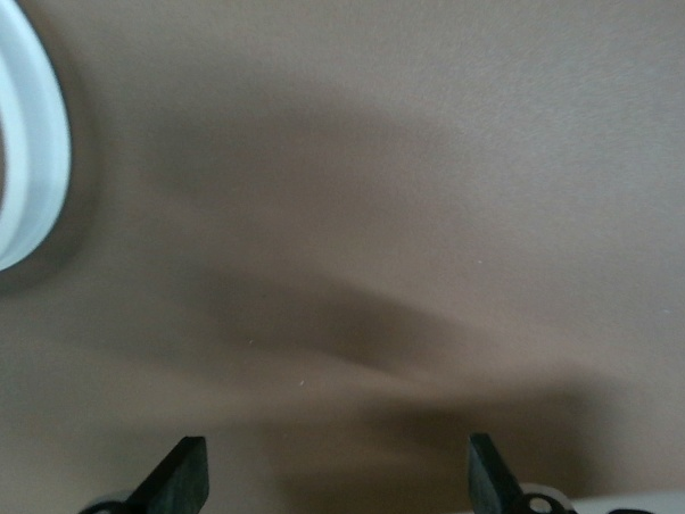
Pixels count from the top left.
Horizontally speaking, is the curved white strip right of the tool tip? (Y/N) Answer: N.
How much more forward travel do the fingers need to be level with the curved white strip? Answer: Approx. 0.020 metres.
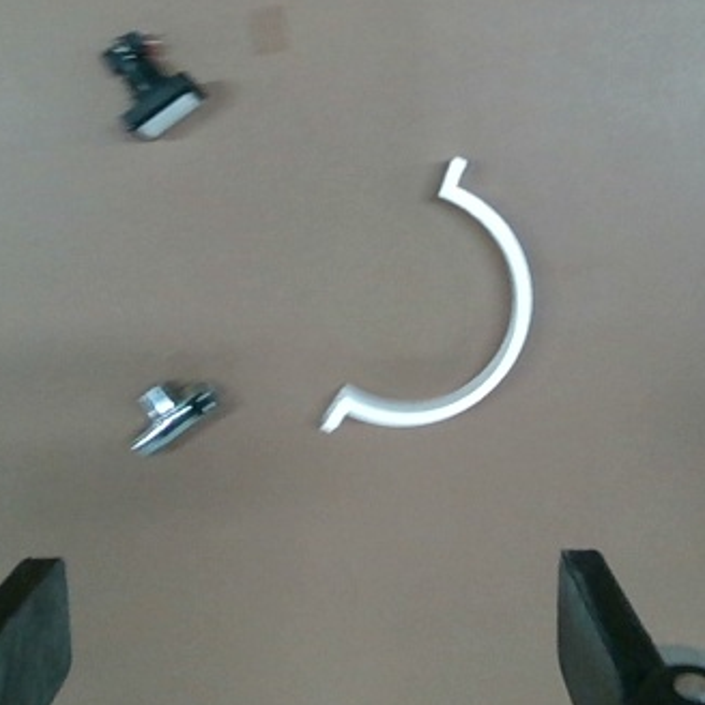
How much more forward travel do the fingers need to be level with the curved white strip? Answer: Approx. 0.383 metres.
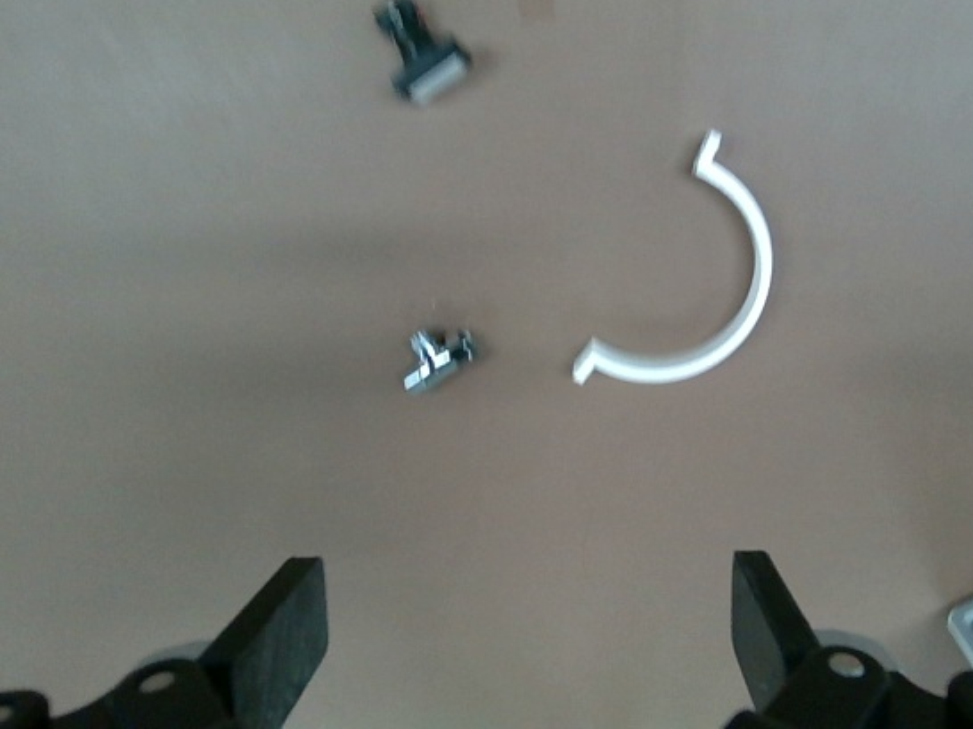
How much more forward travel do the fingers need to be level with the curved white strip? Answer: Approx. 0.343 metres.
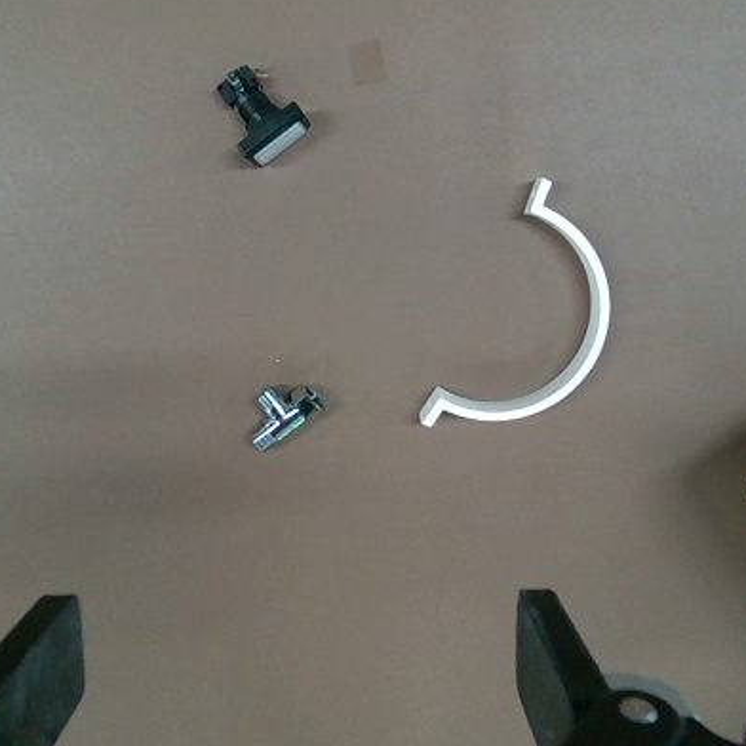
How much more forward travel do the fingers need to be level with the curved white strip? Answer: Approx. 0.378 metres.
